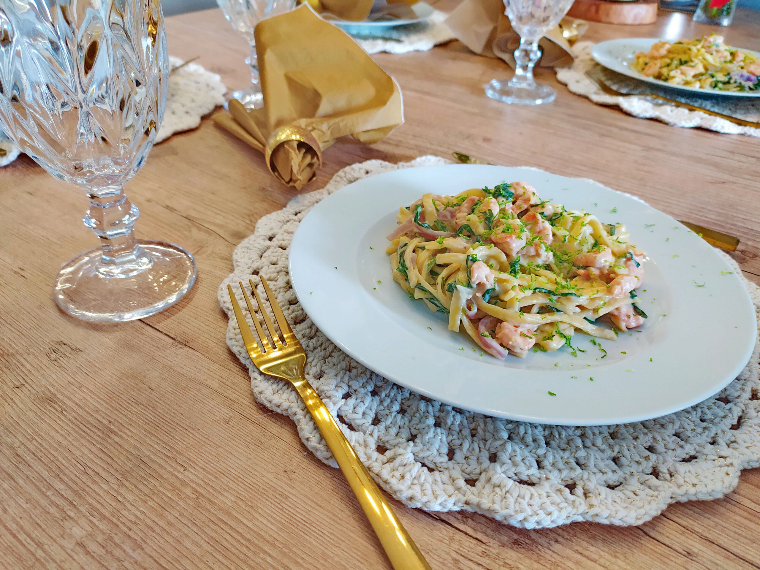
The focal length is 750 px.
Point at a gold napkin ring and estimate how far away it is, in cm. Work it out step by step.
Location: (291, 136)
Edge pixels: (267, 144), (318, 140)
Size in the image = √((318 − 267)² + (144 − 140)²) = 51 px
Physical size ≈ 3.7 cm
Depth = focal length × physical size / size in the image = 750 × 3.7 / 51 = 54.4 cm
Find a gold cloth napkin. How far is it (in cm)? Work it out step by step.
Location: (311, 95)
Edge pixels: (260, 150), (359, 46)
Size in the image = √((359 − 260)² + (150 − 46)²) = 144 px
Physical size ≈ 11.2 cm
Depth = focal length × physical size / size in the image = 750 × 11.2 / 144 = 58.3 cm
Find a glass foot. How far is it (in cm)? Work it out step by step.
Location: (125, 283)
Edge pixels: (53, 297), (196, 270)
Size in the image = √((196 − 53)² + (297 − 270)²) = 146 px
Physical size ≈ 8.7 cm
Depth = focal length × physical size / size in the image = 750 × 8.7 / 146 = 44.7 cm
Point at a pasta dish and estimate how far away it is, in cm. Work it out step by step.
Location: (517, 268)
Edge pixels: (389, 239), (635, 296)
Size in the image = √((635 − 389)² + (296 − 239)²) = 253 px
Physical size ≈ 14.2 cm
Depth = focal length × physical size / size in the image = 750 × 14.2 / 253 = 42.1 cm
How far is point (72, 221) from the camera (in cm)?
50.6
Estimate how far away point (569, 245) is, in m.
0.439
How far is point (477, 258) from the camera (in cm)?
40.9
